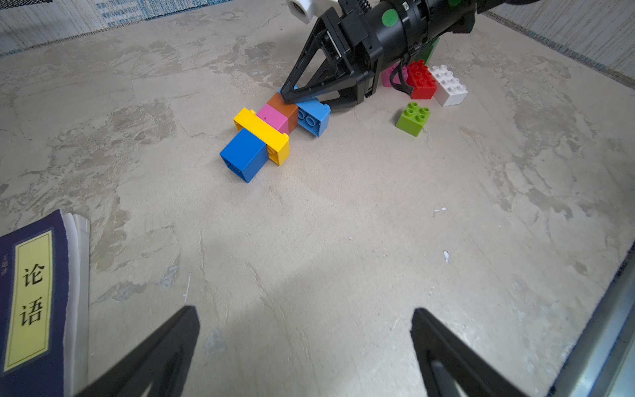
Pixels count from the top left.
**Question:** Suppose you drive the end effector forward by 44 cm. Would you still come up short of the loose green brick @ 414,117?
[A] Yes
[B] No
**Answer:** B

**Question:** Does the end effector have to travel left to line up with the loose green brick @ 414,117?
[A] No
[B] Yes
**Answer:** A

